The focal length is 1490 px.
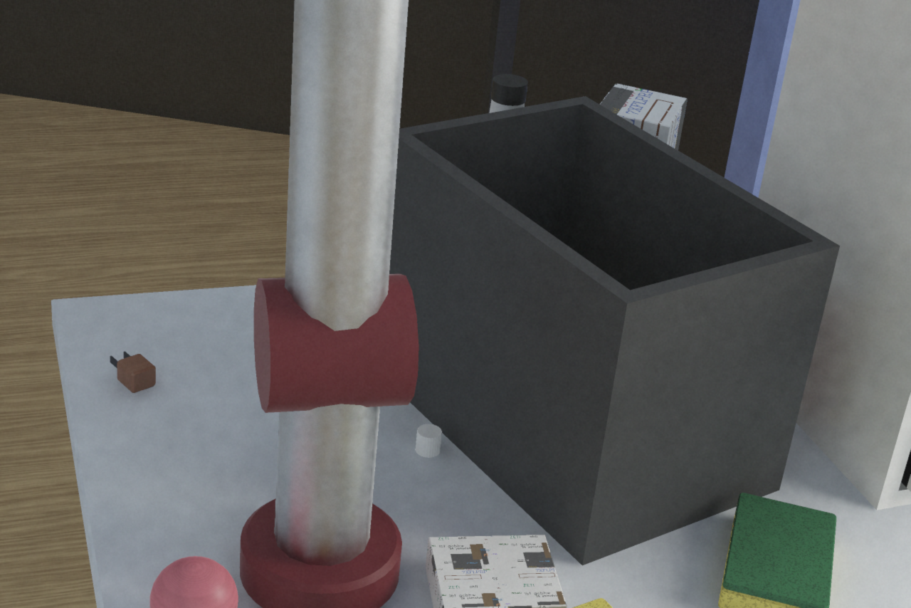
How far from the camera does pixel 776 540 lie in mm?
1091

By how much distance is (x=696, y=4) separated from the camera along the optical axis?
357.9cm

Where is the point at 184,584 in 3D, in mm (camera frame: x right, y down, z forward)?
(-172, 178, 948)

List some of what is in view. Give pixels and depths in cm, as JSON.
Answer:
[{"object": "sponge", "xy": [778, 556], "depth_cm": 107.4}]

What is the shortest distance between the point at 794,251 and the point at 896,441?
0.623 feet

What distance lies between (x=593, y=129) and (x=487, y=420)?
28.0 cm

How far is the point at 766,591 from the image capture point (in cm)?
103.9

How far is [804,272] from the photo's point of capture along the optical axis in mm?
1070

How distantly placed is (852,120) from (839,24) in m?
0.076

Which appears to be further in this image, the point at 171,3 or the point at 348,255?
the point at 171,3

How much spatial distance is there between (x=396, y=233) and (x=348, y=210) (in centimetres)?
33.0

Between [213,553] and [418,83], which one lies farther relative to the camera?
[418,83]

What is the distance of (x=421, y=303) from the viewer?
119.8 cm

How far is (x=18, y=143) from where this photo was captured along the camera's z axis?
3705 millimetres

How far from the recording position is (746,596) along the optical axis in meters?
1.044

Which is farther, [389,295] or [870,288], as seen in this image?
[870,288]

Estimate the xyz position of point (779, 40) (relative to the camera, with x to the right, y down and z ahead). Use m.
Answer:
(0.468, -0.380, 2.157)

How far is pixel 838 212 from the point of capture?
46.79 inches
